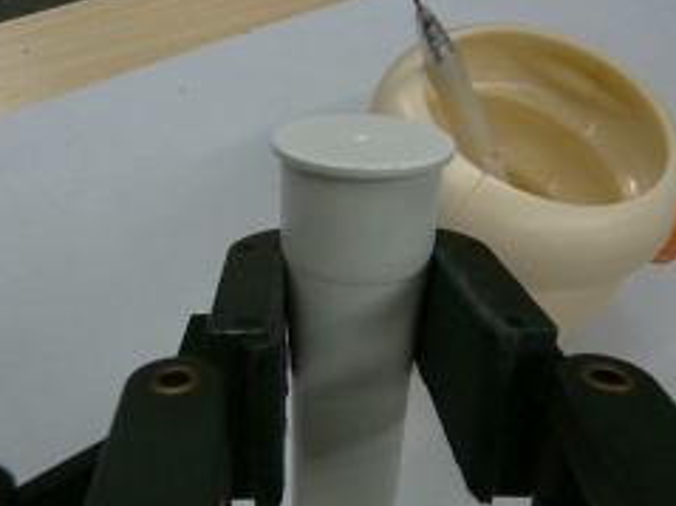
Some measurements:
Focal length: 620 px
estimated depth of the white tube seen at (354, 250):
8 cm.
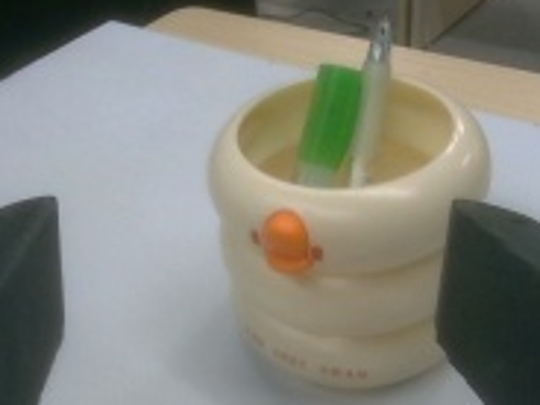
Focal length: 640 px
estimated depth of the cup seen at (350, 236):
21 cm.
